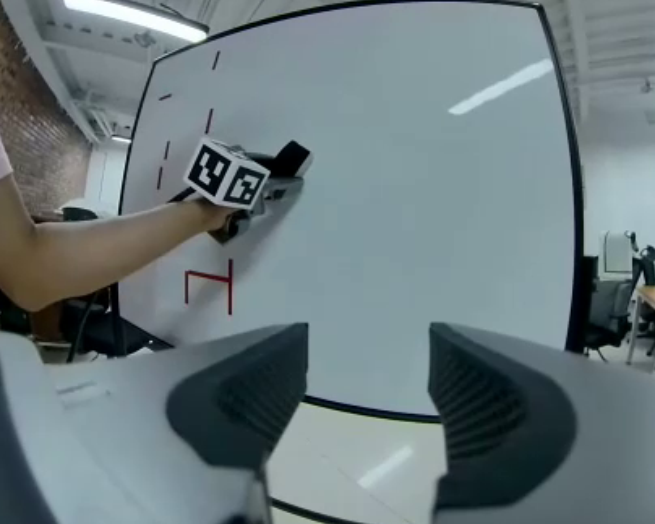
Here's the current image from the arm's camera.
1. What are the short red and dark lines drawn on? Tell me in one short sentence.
The lines are on the whiteboard.
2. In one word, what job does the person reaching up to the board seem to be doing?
Erasing
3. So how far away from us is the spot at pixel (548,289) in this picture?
32.5 centimeters
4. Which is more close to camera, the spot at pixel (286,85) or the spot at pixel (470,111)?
the spot at pixel (470,111)
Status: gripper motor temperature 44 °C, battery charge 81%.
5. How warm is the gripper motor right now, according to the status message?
44 °C
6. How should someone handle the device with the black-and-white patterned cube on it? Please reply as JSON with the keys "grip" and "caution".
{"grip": "hold it by its handle", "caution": "avoid covering or bumping the patterned cube"}
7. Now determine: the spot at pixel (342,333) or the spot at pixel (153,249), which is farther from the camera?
the spot at pixel (342,333)
